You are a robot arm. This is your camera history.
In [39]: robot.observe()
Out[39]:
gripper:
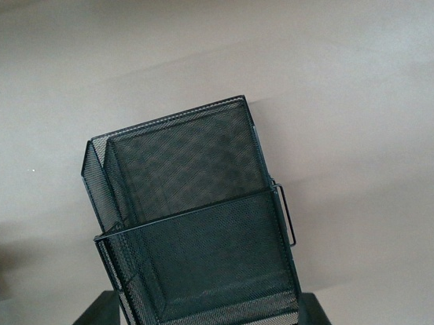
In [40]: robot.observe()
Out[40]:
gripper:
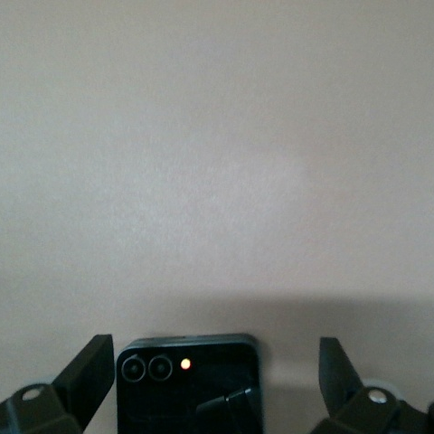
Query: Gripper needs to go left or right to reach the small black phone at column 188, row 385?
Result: The lateral correction needed for the small black phone at column 188, row 385 is to the left.
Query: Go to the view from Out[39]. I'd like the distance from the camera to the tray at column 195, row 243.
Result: The camera sees the tray at column 195, row 243 at a depth of 54.6 cm.
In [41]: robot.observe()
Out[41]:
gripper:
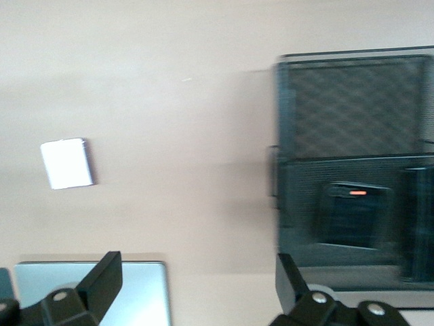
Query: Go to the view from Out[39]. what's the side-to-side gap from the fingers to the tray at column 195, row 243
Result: The left/right displacement of the tray at column 195, row 243 relative to the tool tip is 5.2 cm left.
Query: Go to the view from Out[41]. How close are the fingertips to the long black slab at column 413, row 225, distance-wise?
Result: The gap from the gripper tips to the long black slab at column 413, row 225 is around 30.1 cm.
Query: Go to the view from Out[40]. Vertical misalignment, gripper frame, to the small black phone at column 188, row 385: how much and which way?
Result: The tool-frame vertical offset from the gripper line to the small black phone at column 188, row 385 comes out to 2.3 cm down.
